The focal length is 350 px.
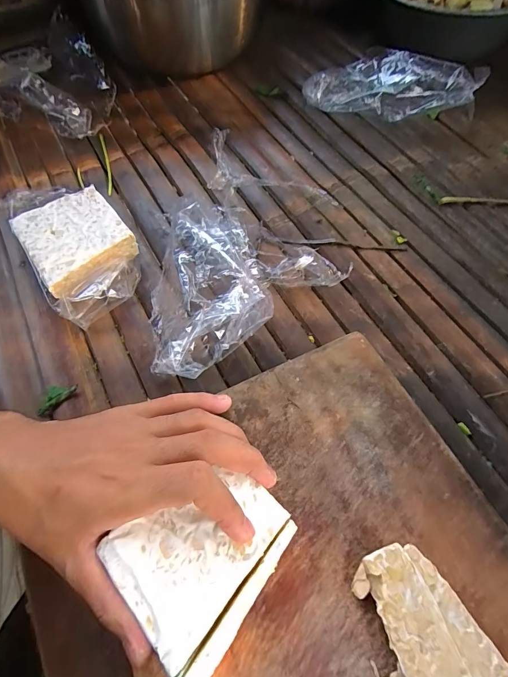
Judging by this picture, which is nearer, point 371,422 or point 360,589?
point 360,589

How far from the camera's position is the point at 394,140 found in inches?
17.27

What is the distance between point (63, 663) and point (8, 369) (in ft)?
0.69

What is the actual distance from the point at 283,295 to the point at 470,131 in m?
0.34

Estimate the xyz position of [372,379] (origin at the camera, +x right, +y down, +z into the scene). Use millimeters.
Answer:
(87, 29, 276)

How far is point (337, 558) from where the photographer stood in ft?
0.77

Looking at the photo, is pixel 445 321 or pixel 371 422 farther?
pixel 445 321

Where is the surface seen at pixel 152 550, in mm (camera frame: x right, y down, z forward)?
(-54, 110, 191)

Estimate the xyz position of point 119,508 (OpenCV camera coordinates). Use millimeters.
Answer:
(-70, 86, 185)

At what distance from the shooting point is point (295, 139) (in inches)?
17.32

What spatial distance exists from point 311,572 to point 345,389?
0.12 meters

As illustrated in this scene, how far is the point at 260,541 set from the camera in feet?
0.68

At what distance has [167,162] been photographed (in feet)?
1.35

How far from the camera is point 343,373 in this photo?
0.28 metres

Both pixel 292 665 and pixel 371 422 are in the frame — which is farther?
pixel 371 422

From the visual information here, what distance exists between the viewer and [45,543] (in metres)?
0.18

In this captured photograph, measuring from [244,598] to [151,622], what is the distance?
4.7cm

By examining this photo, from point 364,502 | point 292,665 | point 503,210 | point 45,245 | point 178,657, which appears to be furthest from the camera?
point 503,210

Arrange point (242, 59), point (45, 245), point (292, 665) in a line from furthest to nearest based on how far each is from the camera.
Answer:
point (242, 59)
point (45, 245)
point (292, 665)

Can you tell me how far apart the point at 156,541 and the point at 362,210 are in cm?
36.0

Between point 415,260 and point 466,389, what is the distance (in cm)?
13.2

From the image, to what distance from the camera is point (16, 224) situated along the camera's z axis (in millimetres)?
316

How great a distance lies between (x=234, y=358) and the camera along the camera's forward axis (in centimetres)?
30.7
